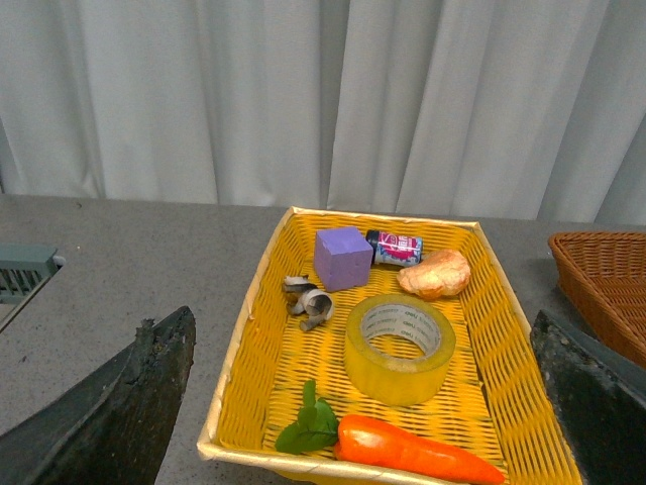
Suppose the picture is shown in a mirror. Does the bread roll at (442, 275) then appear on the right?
no
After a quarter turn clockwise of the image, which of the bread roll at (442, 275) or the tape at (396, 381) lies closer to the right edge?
the bread roll
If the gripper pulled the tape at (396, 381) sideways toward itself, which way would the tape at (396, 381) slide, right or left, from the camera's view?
left
